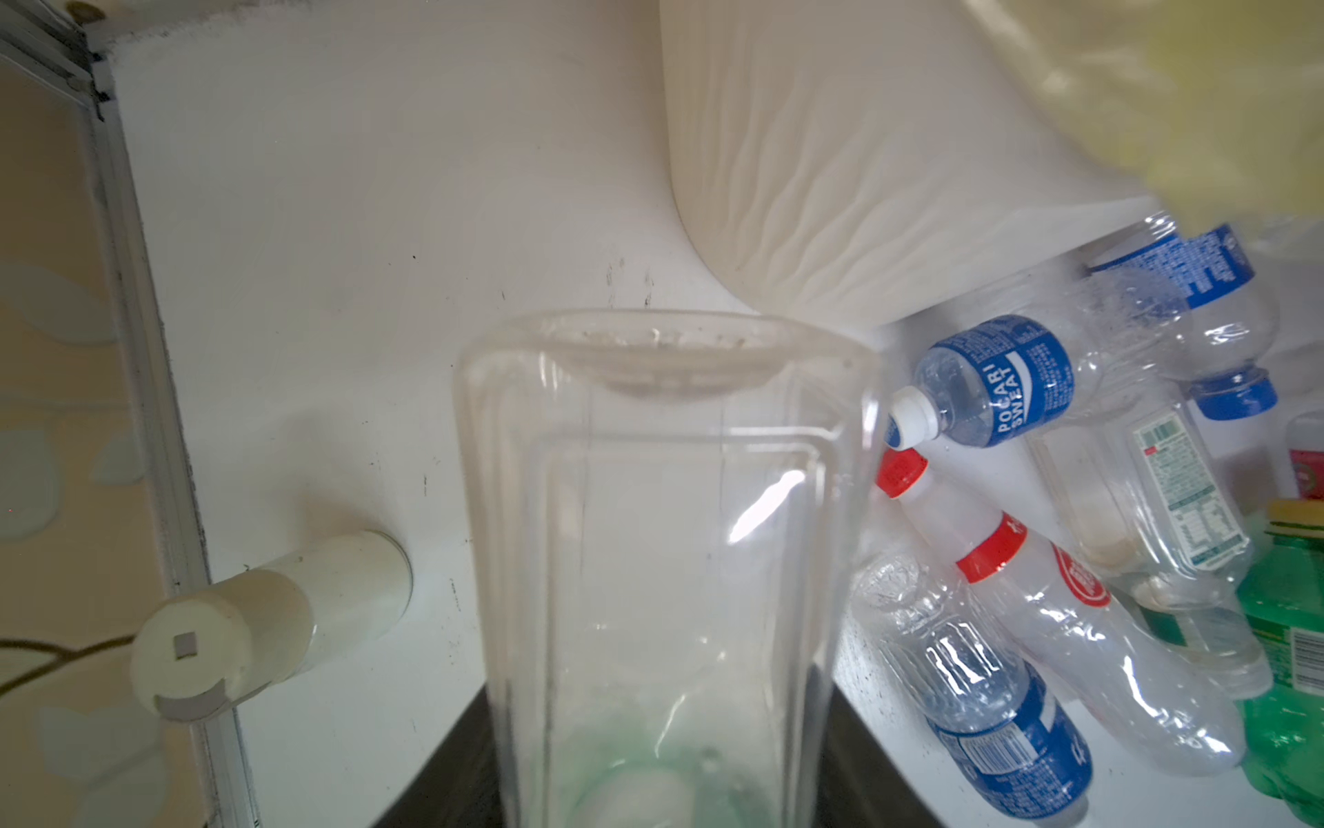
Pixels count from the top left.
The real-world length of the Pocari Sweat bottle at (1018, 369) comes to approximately 169 mm.
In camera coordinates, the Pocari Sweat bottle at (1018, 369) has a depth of 237 mm.
